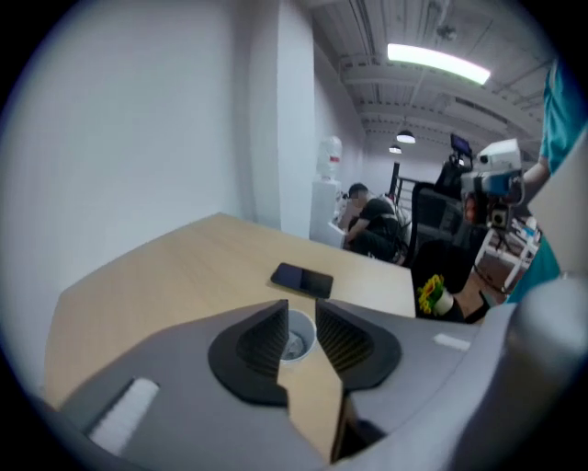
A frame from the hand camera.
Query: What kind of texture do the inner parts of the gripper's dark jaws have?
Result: They have a ribbed texture made of parallel ridges.
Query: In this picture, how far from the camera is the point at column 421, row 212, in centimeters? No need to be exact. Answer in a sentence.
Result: The range from the camera to the point at column 421, row 212 is 54 cm.
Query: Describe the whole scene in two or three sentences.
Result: A gripper with two dark jaws reaches over a light wooden table, with a white cup between the jaws and a dark phone lying beyond it. Behind the table is a bright, white-walled workspace with a water dispenser, a black chair and people in dark clothing. Another piece of equipment is visible on the right, near someone in teal clothing.
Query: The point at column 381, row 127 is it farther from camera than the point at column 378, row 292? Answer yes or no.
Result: yes
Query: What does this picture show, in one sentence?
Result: It shows a gripper's view of a white cup and a phone on a light wooden table in a bright indoor workspace.
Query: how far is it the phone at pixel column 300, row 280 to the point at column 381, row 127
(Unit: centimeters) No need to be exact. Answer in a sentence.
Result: The point at column 381, row 127 lies at a distance from the phone at pixel column 300, row 280 of about 667 cm.
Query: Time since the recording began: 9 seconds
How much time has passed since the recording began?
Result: 9 seconds have passed since the recording began.
